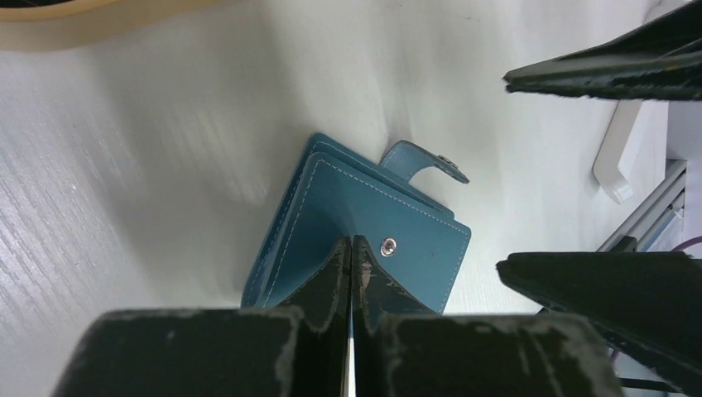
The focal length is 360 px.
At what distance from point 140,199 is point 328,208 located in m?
0.067

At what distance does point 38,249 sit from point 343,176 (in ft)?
0.336

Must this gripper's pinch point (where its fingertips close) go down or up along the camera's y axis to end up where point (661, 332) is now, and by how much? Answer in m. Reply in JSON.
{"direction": "down", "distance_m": 0.020}

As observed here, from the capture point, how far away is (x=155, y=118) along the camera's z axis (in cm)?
11.9

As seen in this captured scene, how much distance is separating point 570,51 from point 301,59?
0.764 ft

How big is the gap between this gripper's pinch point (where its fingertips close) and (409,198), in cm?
3.9

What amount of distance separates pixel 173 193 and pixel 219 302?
0.047 meters

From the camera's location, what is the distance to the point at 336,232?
5.93 inches

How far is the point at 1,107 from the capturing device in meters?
0.098

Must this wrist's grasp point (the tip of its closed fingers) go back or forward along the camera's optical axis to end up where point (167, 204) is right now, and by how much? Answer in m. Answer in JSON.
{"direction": "back", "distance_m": 0.024}

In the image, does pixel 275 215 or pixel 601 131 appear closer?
pixel 275 215

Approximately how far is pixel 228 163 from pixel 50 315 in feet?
0.239

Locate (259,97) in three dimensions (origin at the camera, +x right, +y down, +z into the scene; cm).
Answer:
(-3.8, -4.0, 13.9)

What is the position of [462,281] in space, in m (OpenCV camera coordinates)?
(0.069, 0.053, 0.232)

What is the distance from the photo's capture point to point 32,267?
106mm

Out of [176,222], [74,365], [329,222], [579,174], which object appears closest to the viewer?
[74,365]

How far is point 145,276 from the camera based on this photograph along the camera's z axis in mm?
124

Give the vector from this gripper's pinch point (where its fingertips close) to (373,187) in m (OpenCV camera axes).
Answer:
(0.009, -0.024, 0.008)

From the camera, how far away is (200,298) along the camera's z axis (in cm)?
13.6

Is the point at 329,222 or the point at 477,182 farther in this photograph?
the point at 477,182

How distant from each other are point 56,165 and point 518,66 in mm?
249

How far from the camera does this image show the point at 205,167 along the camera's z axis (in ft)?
0.429

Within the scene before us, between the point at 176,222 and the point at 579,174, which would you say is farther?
the point at 579,174

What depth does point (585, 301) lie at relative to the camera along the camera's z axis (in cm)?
11.6

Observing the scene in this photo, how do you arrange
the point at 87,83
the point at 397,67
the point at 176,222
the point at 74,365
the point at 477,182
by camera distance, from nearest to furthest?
1. the point at 74,365
2. the point at 87,83
3. the point at 176,222
4. the point at 397,67
5. the point at 477,182

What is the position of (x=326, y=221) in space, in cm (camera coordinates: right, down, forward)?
(-1.2, 0.9, 14.7)

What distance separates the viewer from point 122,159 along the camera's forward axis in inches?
4.55
